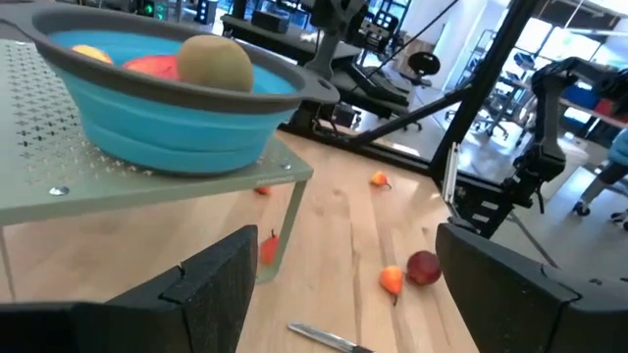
| the tan-green oval fruit left-right relation to gripper | Left |
| left or right from the fingertips to the bowl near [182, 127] | Left |
| fingertip approach offset of the tan-green oval fruit | 5.2 inches |
